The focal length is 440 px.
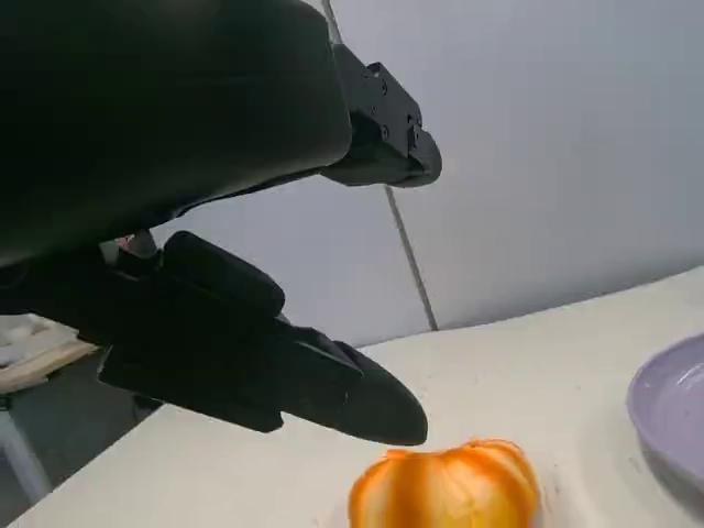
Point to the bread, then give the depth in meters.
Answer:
(446, 488), 0.227 meters

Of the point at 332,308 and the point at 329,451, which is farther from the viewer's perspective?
the point at 332,308

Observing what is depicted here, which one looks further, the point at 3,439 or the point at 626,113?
the point at 3,439

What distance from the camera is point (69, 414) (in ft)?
4.281

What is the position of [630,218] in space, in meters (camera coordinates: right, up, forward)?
(0.325, 0.057, 0.512)

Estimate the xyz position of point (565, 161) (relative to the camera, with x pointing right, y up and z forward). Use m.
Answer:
(0.244, 0.123, 0.506)

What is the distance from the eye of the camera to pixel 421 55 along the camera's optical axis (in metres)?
0.499

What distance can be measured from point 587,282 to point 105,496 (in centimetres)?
60.9

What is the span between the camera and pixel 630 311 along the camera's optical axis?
1.553 feet

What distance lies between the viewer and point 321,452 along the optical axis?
400 millimetres

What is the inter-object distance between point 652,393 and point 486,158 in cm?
31.8

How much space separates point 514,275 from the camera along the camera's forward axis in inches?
21.70

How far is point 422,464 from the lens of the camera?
0.807ft

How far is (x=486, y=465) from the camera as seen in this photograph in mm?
239

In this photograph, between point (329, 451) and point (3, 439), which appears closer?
point (329, 451)

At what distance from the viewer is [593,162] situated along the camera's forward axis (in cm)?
50.2

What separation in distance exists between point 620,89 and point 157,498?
2.128 ft

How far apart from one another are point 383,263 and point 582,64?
0.327m
